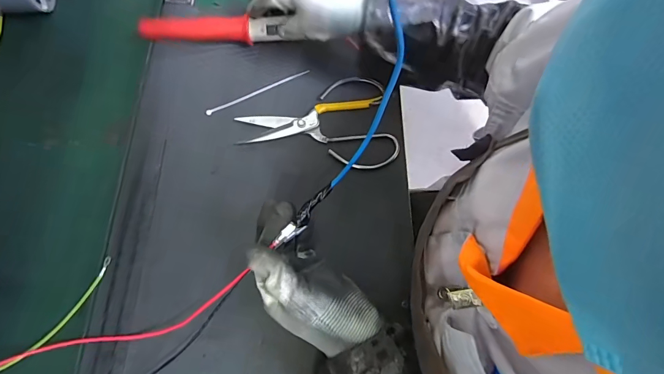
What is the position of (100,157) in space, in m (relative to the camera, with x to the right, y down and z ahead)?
(-0.281, -0.035, 0.437)

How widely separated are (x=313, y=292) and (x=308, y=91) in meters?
0.293

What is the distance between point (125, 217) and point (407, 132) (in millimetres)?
956

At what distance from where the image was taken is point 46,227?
0.404 meters

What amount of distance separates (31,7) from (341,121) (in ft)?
1.492

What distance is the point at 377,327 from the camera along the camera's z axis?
1.005 feet

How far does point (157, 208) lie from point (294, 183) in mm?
161

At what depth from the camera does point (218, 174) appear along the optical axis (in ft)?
1.424

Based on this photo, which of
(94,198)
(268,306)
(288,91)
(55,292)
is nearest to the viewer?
(268,306)

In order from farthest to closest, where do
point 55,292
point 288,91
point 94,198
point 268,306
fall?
point 288,91 > point 94,198 > point 55,292 > point 268,306

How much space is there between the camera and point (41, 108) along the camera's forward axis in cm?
46.2

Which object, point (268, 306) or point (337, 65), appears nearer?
point (268, 306)

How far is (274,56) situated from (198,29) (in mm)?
104

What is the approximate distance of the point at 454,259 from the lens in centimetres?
27.2

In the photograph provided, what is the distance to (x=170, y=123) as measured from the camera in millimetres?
452

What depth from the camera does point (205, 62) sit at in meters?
0.497

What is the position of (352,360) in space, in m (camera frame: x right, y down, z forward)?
(0.016, 0.138, 0.287)

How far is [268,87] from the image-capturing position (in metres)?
0.486

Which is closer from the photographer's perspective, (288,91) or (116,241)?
(116,241)

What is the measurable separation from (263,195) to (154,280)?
146 mm

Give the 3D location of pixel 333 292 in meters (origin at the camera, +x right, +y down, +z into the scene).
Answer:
(0.001, 0.090, 0.308)

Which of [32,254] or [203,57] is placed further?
[203,57]

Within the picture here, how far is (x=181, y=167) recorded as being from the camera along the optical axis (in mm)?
435
